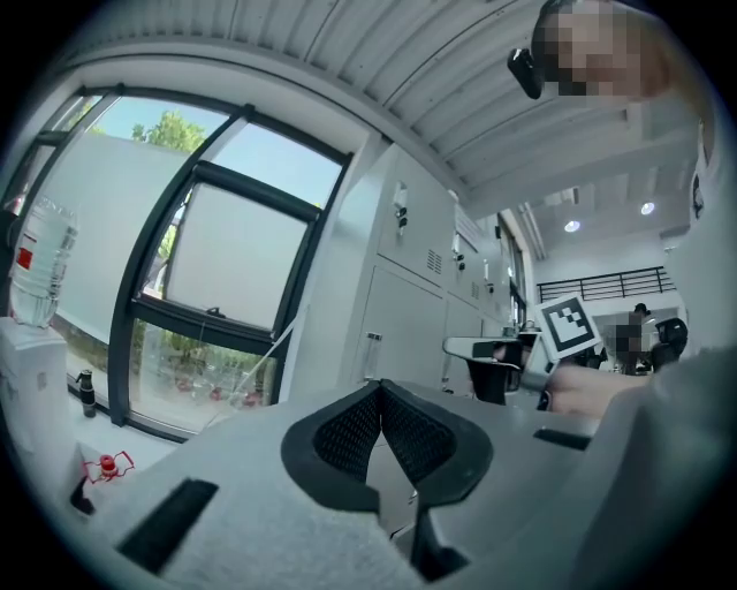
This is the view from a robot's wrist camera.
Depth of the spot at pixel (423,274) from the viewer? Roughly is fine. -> 0.47 meters.
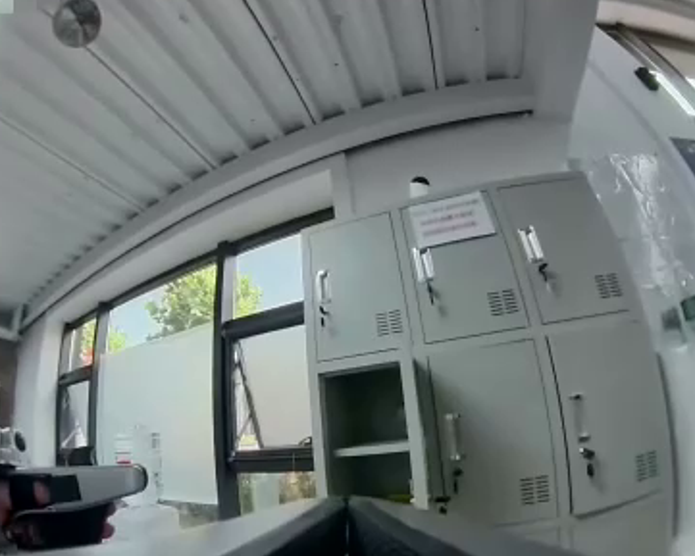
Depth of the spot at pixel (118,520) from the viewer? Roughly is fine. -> 0.82 meters.
